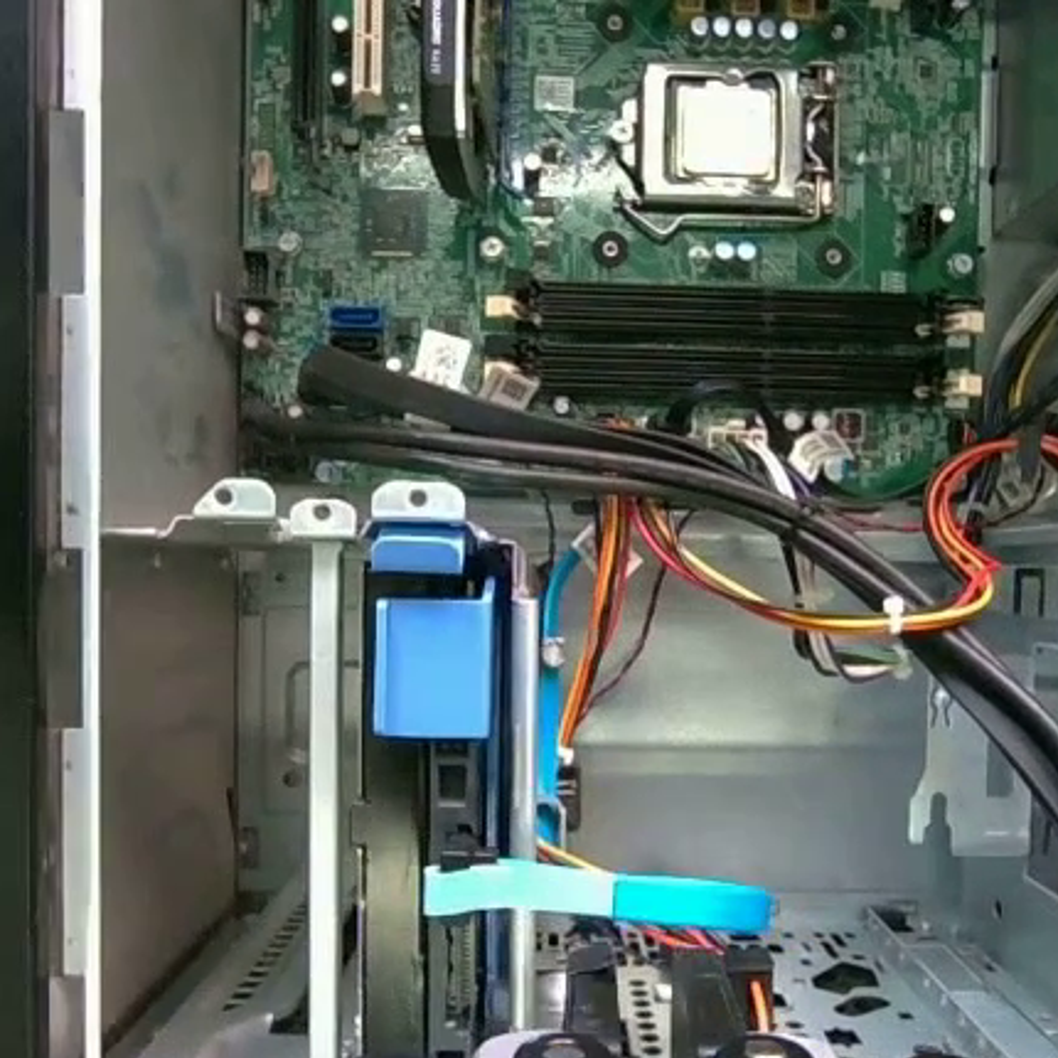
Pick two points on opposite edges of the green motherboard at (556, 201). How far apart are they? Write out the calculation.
True span ≈ 24.7 cm
Edge pixels: (244, 201), (980, 201)
Span in the image = 980 − 244 = 736 px
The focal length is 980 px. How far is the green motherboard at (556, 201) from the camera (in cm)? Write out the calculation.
Depth = focal length × true span / span in the image = 980 × 24.7 / 736 = 32.9 cm
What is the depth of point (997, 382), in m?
0.321
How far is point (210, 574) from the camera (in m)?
0.304
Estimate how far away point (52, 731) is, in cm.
17.0
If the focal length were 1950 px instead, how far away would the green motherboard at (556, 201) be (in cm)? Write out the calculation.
Depth = focal length × true span / span in the image = 1950 × 24.7 / 736 = 65.4 cm
